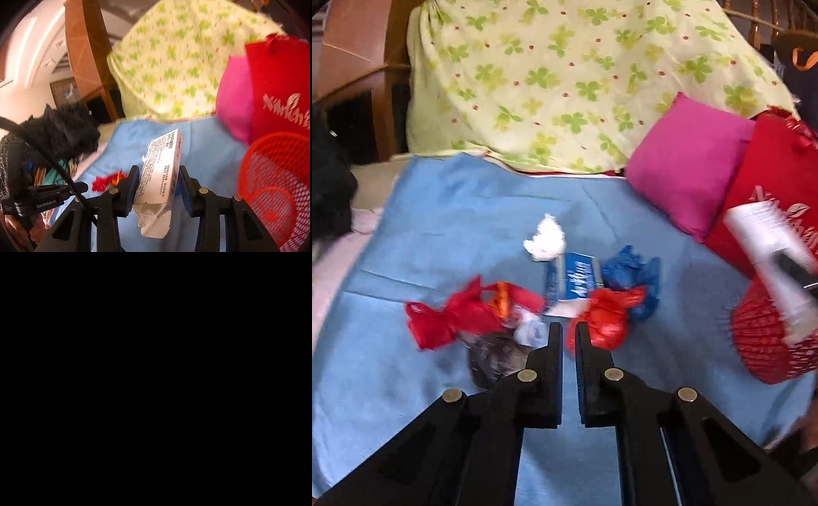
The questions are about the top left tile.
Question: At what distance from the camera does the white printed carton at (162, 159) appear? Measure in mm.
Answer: About 117 millimeters.

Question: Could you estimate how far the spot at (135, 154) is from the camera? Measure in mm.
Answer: Roughly 533 millimeters from the viewpoint.

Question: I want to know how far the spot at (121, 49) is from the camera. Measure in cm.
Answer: About 90 centimeters from the camera.

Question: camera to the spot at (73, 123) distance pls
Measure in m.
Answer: Close to 0.68 meters.

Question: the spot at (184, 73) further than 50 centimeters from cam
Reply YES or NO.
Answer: YES

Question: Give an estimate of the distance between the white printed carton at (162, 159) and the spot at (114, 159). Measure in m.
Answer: Around 0.49 meters, point to point.

